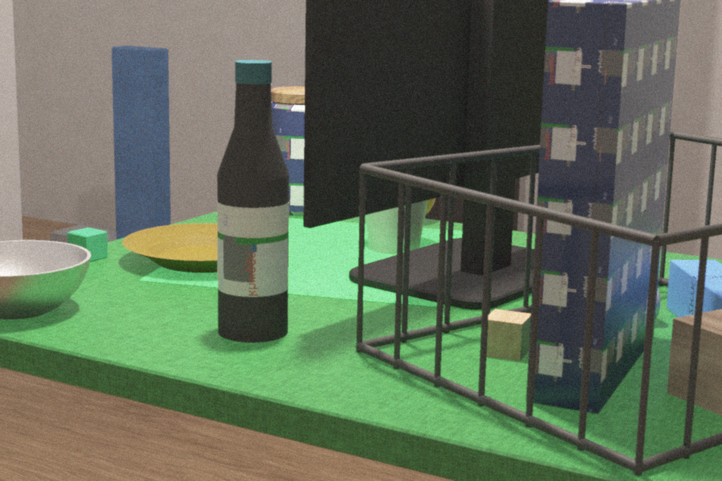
**Question:** Please report the distance between the lens and the monitor at x=421, y=108. Report lengths in centimeters.
**Answer:** 113.8 cm

**Question:** does the camera sit more than 90 cm from the block at x=90, y=241
**Answer:** Yes

**Question:** Find the depth of the cube at x=508, y=334. Report lengths in centimeters.
**Answer:** 99.6 cm

